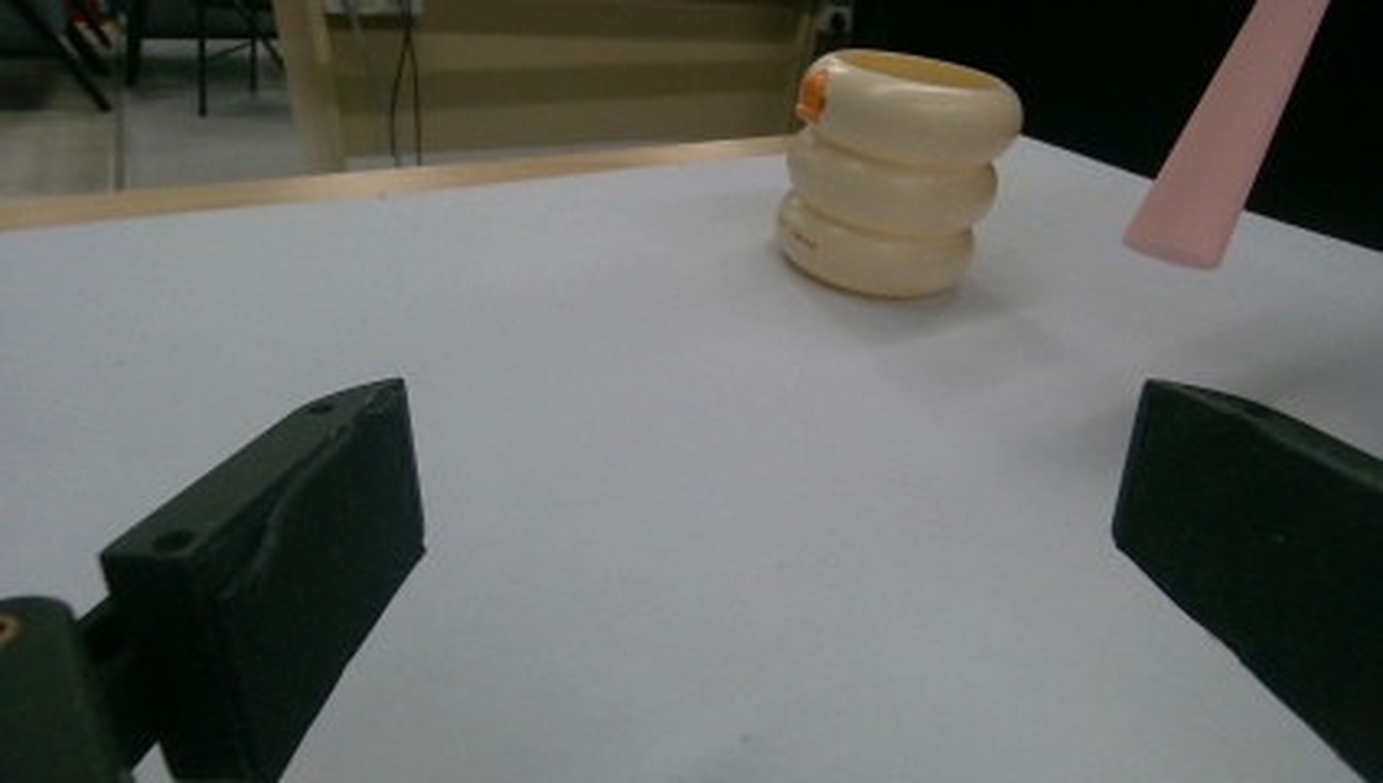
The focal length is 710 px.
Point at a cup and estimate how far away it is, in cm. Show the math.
Position in the image: (895, 171)
Opposite edges: (787, 154), (991, 195)
Apparent span = sqrt((991 - 787)^2 + (195 - 154)^2) = 208 px
Real span: about 9.8 cm
Distance = focal length * real span / apparent span = 710 * 9.8 / 208 = 33.5 cm
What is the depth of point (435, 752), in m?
0.150
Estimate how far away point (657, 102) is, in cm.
165.8
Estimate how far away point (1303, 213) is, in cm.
64.7
